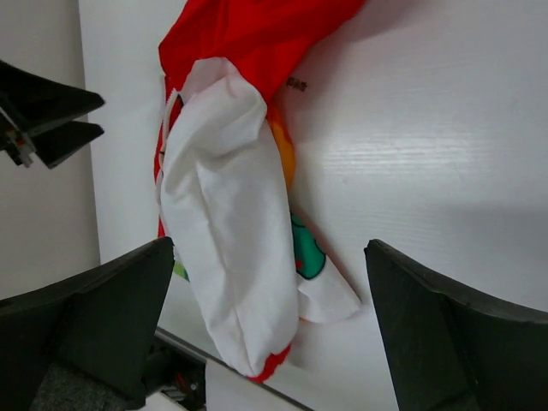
Query: Measure the straight-line distance from the spot at pixel x=157, y=224 to the spot at pixel x=449, y=132. Report lengths in m.
Result: Around 0.463m
Query: What depth does the camera see the spot at pixel x=384, y=184 at (m)?
Result: Around 0.315m
Query: Work out which of the spot at pixel x=211, y=384 and the spot at pixel x=345, y=358 is closer to the camera.
Result: The spot at pixel x=345, y=358
Query: Seen from the camera, which is farther off, the spot at pixel x=157, y=224 or the spot at pixel x=449, y=132?
Result: The spot at pixel x=157, y=224
Query: depth of the spot at pixel x=372, y=37
Report lengths in m.
Result: Around 0.307m
Query: Depth reading at the spot at pixel x=497, y=310 (m)?
Result: Around 0.073m
